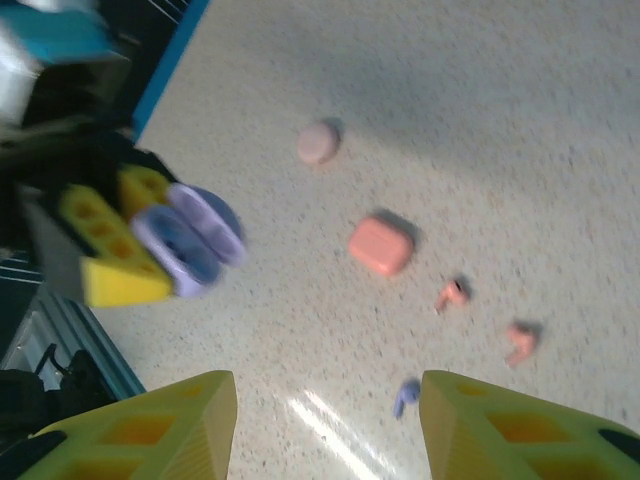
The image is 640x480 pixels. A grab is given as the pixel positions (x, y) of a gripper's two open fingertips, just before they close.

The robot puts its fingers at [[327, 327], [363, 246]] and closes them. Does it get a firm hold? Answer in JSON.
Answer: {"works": false, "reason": "finger_hits_object"}

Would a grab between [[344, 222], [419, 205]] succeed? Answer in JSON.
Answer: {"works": false, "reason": "slips"}

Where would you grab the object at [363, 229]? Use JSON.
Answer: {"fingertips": [[364, 277], [401, 217]]}

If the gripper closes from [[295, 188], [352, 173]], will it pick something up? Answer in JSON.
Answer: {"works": false, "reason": "misses"}

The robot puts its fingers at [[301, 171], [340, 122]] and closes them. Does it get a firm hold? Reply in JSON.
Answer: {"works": true}

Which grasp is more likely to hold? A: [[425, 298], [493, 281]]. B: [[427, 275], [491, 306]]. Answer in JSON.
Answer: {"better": "B", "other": "slips"}

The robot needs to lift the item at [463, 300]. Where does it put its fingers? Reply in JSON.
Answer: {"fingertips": [[449, 260], [459, 331]]}

